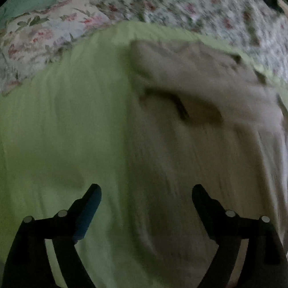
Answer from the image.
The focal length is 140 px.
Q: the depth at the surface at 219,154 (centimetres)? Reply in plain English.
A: The surface at 219,154 appears at a camera distance of 14.6 centimetres.
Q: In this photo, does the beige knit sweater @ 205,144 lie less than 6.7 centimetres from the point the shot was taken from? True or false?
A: False.
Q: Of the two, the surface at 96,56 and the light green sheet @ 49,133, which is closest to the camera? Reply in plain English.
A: The surface at 96,56 and the light green sheet @ 49,133 differ in depth, and the closer of them is the light green sheet @ 49,133.
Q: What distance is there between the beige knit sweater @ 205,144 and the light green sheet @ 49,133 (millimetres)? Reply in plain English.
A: The beige knit sweater @ 205,144 and the light green sheet @ 49,133 sit about 207 millimetres from each other.
